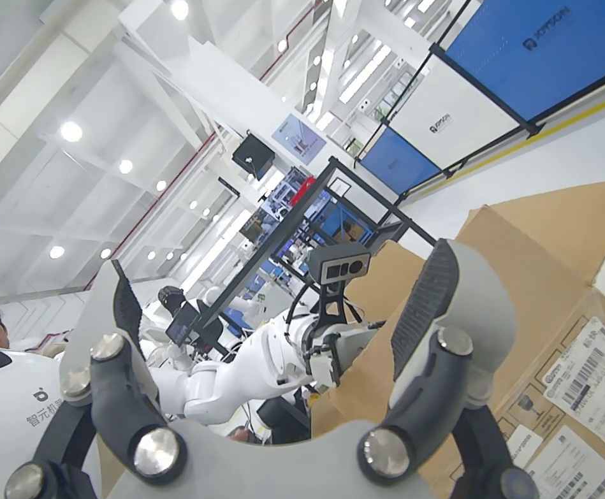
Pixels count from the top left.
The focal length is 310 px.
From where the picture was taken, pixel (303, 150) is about 13 feet away.
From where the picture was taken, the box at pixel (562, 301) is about 1 foot away.
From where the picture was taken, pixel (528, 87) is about 8 feet away.
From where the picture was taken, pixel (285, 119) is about 13 feet away.
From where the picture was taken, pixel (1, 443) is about 1 foot away.
